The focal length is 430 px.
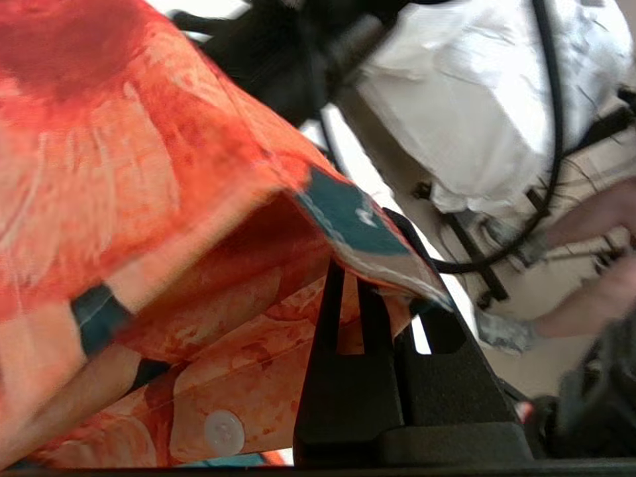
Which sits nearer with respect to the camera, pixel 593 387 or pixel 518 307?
pixel 593 387

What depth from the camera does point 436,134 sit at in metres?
0.95

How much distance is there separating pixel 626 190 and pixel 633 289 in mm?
290

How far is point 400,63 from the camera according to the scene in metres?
0.86

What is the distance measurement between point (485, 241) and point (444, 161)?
0.69 m

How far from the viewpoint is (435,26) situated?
79.8cm

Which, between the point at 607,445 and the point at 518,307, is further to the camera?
the point at 518,307

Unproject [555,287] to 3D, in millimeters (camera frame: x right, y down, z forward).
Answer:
(902, 185, 1589)

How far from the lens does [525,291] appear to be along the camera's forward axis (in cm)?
151.7

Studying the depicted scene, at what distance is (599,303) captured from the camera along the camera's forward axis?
117.6 cm

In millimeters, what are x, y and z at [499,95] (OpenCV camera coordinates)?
(358, -285, 838)

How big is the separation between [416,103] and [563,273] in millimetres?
1118

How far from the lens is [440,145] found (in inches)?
37.62

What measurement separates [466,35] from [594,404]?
0.73 m

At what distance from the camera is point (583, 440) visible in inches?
12.99

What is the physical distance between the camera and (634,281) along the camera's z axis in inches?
43.88

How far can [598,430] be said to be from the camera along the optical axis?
31.7 cm

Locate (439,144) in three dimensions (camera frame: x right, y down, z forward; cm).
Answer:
(27.2, -21.2, 95.5)

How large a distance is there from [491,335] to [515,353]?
13.0cm

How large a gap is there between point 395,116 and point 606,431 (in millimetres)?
795
